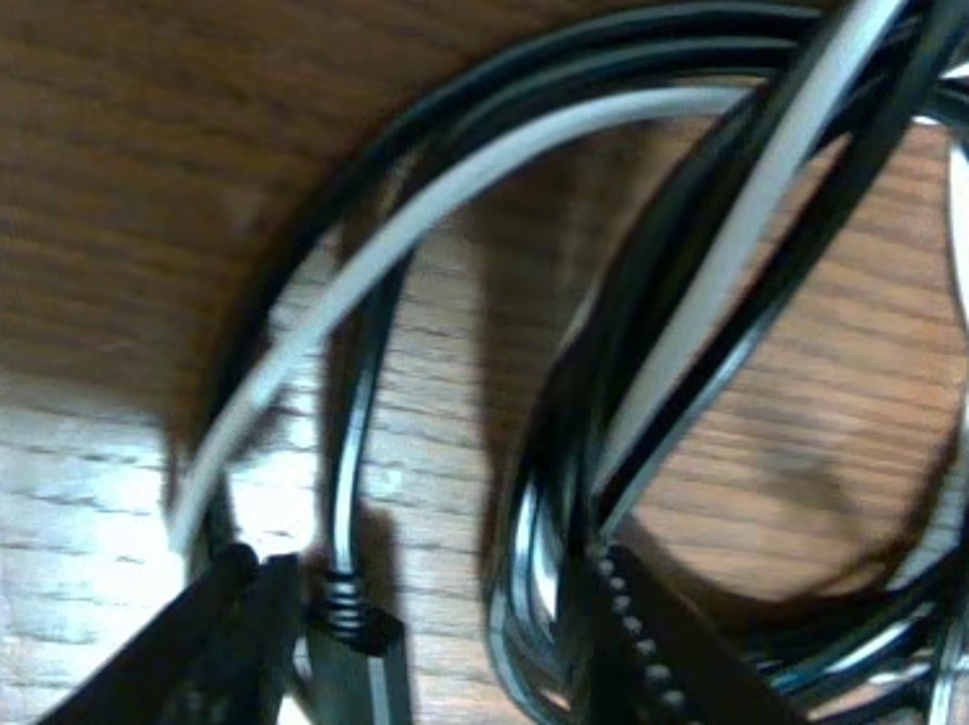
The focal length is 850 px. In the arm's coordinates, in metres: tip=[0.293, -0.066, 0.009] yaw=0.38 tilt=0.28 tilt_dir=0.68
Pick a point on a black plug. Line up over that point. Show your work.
Black plug: pixel (358, 635)
Where the gripper would land: (382, 490)
Offset right in the picture: about -0.006 m
Offset up in the picture: about -0.017 m
Picture right, in the arm's axes = (cos(yaw), sin(yaw)) = (cos(0.38), sin(0.38)) = (0.929, 0.371)
Picture up, in the arm's axes = (-sin(yaw), cos(yaw)) = (-0.371, 0.929)
Move = offset right * picture right + offset up * picture up = -0.006 * (0.929, 0.371) + (-0.017) * (-0.371, 0.929) = (0.001, -0.018) m
Target = tip + move = (0.293, -0.066) + (0.001, -0.018) = (0.294, -0.084) m
Distance to move = sqrt(0.001^2 + (-0.018)^2) = 0.018 m
Lined up already (within 0.02 m)? 0.018 < 0.02, so yes
